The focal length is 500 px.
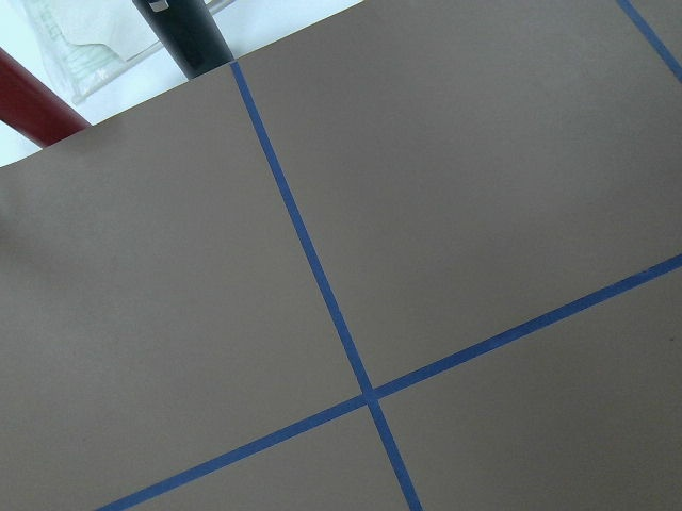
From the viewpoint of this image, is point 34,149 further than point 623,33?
Yes

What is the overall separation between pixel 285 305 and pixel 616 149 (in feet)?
1.149

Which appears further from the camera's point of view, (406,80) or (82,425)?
(406,80)

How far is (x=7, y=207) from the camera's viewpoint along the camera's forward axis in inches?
22.14

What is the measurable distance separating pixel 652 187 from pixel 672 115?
8.0 cm

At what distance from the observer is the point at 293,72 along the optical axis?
1.813 ft

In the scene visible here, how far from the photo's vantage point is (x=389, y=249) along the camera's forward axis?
1.573ft

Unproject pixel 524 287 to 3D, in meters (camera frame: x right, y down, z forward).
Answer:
(0.166, 0.027, 0.449)

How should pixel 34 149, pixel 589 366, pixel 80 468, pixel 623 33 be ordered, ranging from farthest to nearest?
pixel 34 149 → pixel 623 33 → pixel 80 468 → pixel 589 366

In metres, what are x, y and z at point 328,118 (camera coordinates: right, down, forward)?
(-0.014, -0.150, 0.530)

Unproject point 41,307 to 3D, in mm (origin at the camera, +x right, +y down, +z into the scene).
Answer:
(-316, 51, 521)

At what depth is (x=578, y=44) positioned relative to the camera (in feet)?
1.669

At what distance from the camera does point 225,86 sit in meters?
0.562

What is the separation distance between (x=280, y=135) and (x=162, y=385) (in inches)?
11.10

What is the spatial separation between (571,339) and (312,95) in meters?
0.357

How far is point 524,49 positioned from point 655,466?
408 millimetres

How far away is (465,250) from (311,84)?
0.818ft

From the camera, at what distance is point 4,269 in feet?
1.771

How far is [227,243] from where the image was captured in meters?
0.508

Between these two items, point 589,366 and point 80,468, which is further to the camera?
point 80,468

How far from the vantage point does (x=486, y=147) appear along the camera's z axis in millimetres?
493

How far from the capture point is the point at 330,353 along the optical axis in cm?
46.0

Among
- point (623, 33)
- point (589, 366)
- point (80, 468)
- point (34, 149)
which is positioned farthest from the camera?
point (34, 149)
